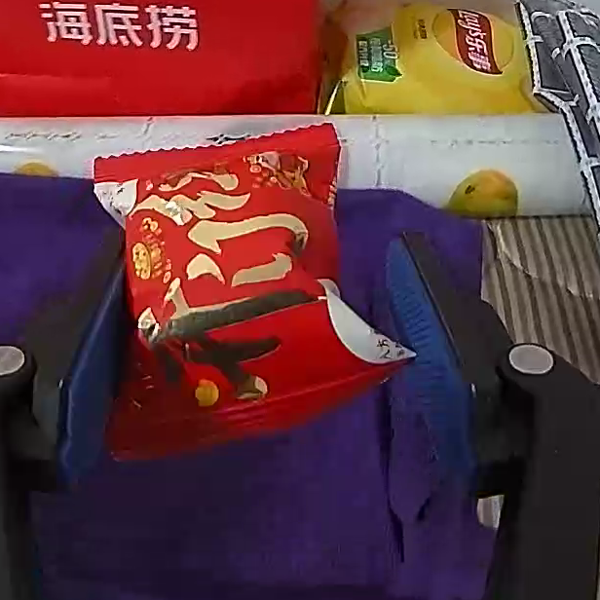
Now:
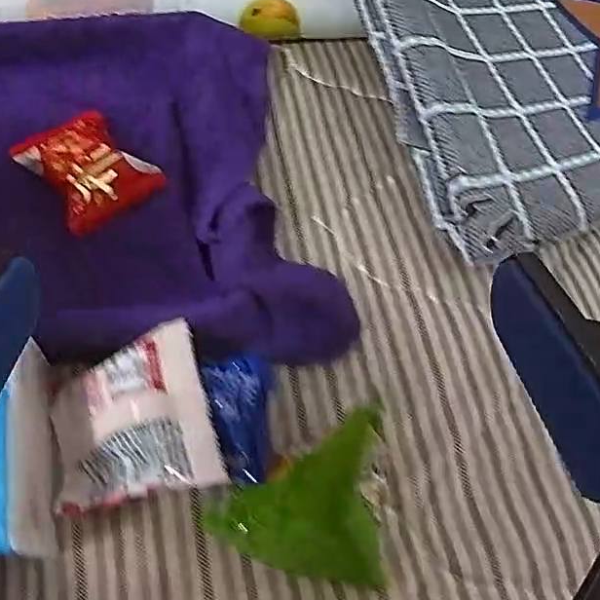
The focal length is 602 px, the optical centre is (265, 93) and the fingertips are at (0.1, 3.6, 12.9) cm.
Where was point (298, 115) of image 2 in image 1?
[507, 316]
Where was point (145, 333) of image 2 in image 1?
out of view
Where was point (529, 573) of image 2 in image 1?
out of view
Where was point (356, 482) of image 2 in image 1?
out of view
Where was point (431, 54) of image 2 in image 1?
out of view
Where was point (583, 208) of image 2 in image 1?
out of view
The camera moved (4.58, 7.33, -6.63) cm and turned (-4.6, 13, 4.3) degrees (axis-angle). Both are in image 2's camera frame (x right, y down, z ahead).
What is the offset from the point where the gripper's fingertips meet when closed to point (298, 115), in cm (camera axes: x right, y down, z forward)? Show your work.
In image 1: (507, 316)
Lens distortion: too large to triangulate
Estimated depth: about 36.6 cm
Right of the camera = (x - centre x) * depth / focal length = (298 - 265) * 36.6 / 602 = 2.0 cm
Down from the camera = (y - centre y) * depth / focal length = (115 - 93) * 36.6 / 602 = 1.3 cm
From the fingertips = (right, down, depth) - fingertips = (2.0, 1.3, 36.6) - (0.1, 3.6, 12.9) = (1.9, -2.3, 23.7) cm
Is that point where the fingertips would close? no
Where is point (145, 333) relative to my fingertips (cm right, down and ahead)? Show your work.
In image 1: out of view, so can't triangulate
Estimated depth: about 21.9 cm
Right of the camera: about -4.7 cm
Down from the camera: about 9.4 cm
From the fingertips = (right, down, depth) - fingertips = (-4.7, 9.4, 21.9) - (0.1, 3.6, 12.9) = (-4.8, 5.8, 9.0) cm
Is that point where the fingertips would close? no
